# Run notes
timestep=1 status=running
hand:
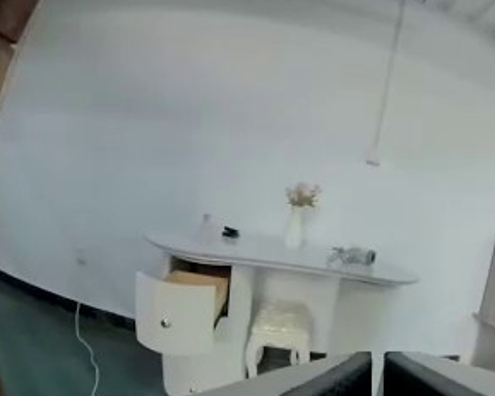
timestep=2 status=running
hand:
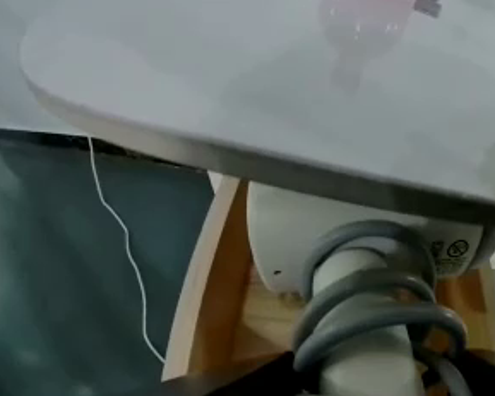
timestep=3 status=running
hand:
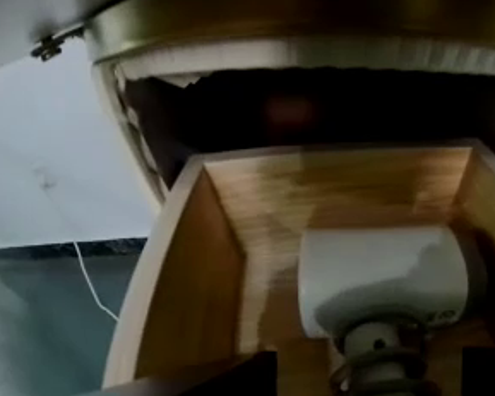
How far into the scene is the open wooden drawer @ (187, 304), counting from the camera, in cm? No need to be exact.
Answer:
14
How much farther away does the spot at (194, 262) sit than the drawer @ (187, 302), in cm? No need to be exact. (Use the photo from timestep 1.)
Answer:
34
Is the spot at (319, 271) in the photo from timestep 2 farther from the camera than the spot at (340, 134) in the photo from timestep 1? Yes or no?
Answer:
no
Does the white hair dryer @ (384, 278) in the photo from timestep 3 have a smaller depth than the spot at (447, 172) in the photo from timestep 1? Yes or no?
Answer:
yes
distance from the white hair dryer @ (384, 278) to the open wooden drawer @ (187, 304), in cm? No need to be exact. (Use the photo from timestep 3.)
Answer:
11
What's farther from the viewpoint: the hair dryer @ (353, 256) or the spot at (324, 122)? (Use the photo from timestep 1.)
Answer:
spot at (324, 122)
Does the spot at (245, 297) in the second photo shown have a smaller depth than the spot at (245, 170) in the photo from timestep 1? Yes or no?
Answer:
yes
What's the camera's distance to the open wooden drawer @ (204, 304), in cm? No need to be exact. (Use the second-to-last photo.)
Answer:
16
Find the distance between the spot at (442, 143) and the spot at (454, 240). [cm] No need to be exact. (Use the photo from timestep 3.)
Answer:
7
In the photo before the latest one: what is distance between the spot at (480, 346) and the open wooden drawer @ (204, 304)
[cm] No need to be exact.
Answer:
19
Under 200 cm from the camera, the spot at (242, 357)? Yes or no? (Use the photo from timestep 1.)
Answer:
yes
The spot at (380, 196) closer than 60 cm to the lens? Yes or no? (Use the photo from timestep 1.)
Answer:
no
